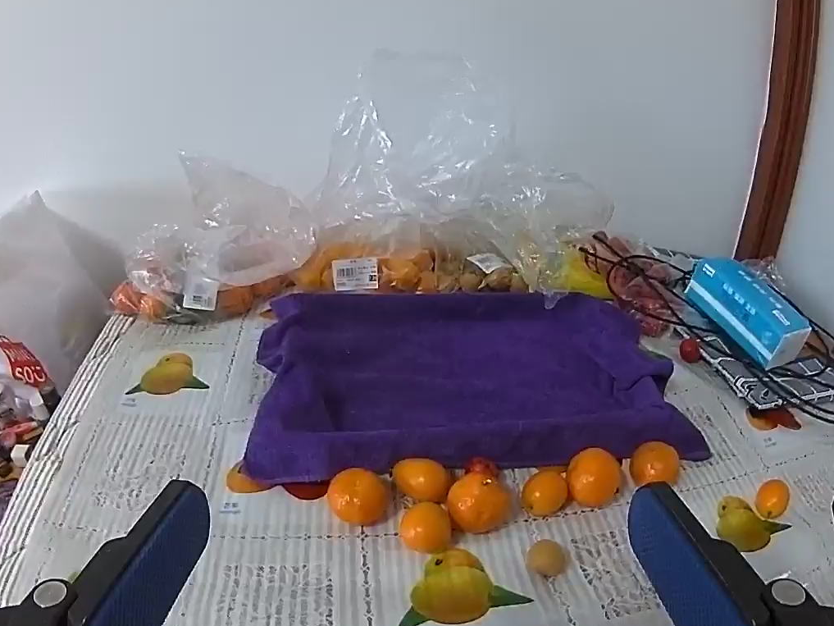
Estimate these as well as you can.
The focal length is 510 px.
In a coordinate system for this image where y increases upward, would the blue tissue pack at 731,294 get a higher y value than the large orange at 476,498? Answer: yes
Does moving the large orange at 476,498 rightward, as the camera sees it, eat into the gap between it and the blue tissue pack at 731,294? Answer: yes
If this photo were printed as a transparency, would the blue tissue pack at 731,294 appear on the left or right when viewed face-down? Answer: left
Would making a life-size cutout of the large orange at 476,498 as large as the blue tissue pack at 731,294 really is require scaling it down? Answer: no
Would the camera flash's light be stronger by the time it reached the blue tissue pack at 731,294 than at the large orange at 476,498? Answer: no
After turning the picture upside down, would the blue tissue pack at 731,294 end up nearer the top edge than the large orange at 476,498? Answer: no
